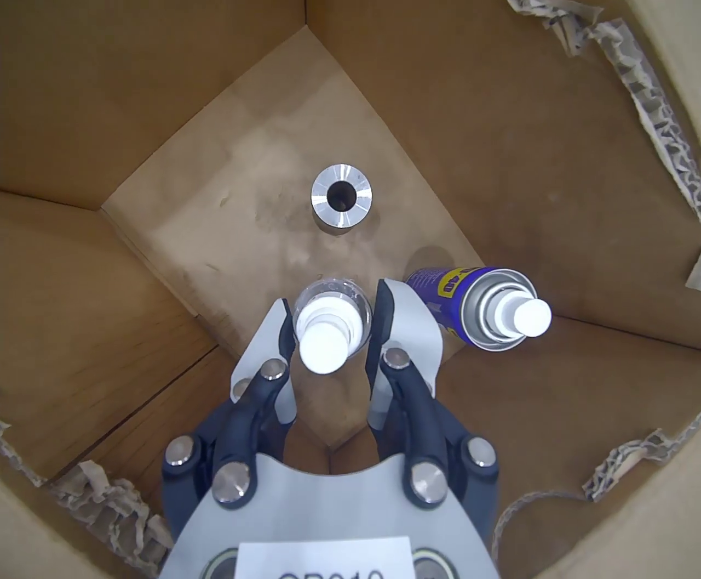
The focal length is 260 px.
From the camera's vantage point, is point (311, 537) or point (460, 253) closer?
point (311, 537)

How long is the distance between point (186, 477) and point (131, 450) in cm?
6.4

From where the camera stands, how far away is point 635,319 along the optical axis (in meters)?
0.136

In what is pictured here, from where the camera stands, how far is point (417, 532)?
63 mm

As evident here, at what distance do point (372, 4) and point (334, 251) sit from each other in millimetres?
161

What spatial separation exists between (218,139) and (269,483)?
23.8cm

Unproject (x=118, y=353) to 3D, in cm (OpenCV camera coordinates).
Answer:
(-12.1, 3.4, 13.4)

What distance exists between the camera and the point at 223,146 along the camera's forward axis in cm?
21.1

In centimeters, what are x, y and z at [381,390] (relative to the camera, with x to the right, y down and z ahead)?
(1.0, 3.2, 8.2)

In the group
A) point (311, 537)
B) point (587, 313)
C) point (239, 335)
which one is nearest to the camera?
point (311, 537)

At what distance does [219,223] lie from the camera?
0.718 ft

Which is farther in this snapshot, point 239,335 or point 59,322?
point 239,335

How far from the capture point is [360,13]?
0.144m

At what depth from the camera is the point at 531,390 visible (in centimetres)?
16.9

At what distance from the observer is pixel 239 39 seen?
0.546 feet

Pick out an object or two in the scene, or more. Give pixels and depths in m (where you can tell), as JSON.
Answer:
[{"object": "white cap", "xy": [329, 324]}, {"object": "blue spray can", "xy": [482, 313], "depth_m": 0.134}, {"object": "box floor", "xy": [262, 180], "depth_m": 0.217}, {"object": "metal cylinder", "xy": [340, 200]}]

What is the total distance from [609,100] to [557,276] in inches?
4.41

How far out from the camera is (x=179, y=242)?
0.711 feet
